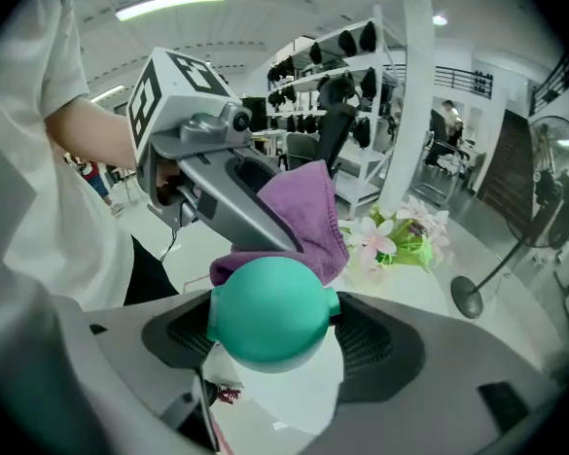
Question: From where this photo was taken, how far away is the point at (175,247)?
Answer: Roughly 1.351 metres.

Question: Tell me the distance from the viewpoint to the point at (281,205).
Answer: Roughly 0.109 metres.

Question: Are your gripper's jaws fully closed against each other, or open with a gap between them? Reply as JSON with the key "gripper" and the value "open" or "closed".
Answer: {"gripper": "open"}

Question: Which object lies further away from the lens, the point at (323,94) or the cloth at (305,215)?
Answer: The point at (323,94).

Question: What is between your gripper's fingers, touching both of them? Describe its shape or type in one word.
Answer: Cup

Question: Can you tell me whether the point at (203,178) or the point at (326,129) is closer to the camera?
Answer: The point at (203,178).

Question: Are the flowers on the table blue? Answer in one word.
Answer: No

